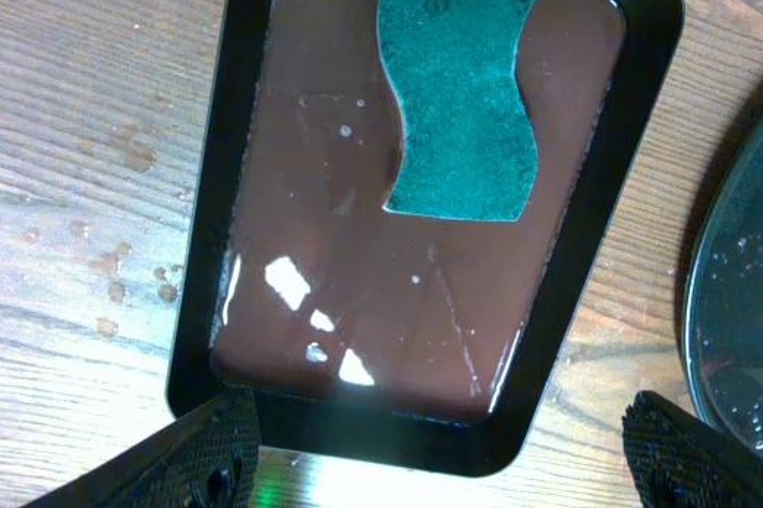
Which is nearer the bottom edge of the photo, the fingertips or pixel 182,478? pixel 182,478
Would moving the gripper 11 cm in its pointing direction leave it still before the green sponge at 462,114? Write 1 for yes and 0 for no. 1
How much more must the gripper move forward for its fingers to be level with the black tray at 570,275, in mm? 155 mm
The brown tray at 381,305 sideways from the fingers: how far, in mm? 34 mm to the left
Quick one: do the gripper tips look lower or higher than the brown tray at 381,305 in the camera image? lower
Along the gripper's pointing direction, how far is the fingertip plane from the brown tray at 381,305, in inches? 6.1 in
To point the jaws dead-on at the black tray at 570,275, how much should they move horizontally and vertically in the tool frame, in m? 0.069 m to the right / 0.056 m down
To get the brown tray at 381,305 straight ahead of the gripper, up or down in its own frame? down
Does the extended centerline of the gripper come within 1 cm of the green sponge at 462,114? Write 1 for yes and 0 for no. 0
